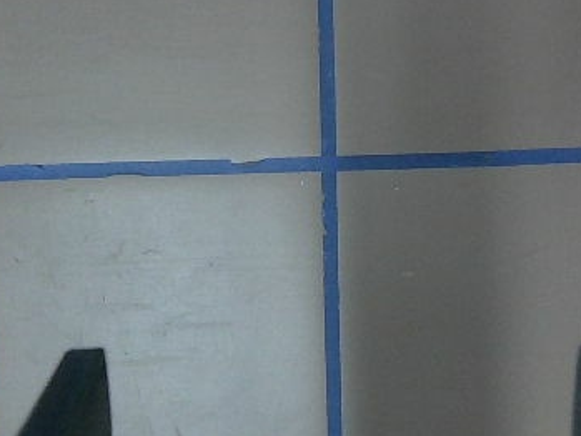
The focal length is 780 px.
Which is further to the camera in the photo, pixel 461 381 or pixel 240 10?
pixel 461 381

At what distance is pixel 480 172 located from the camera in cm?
50.0

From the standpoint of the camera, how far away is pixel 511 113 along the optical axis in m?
0.493

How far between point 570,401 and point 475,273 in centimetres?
10.7

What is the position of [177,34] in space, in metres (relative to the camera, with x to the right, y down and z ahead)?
(-0.072, -0.118, 0.492)

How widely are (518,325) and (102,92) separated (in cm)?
31.0

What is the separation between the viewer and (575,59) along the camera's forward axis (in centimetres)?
48.7

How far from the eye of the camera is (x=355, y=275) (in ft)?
1.681

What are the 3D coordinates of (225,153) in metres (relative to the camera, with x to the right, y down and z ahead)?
(-0.042, -0.042, 0.503)

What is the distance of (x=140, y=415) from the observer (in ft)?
1.745

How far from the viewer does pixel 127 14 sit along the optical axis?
19.31 inches

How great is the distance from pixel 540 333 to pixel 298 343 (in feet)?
0.518

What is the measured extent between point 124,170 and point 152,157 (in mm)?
21

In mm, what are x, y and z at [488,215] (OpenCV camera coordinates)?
(128, -2, 504)

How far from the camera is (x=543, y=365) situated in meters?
0.518

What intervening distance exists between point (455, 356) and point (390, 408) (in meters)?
0.055

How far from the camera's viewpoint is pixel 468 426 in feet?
1.726

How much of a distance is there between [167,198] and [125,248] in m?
0.044

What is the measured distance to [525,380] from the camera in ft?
1.706

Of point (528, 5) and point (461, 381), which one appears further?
point (461, 381)
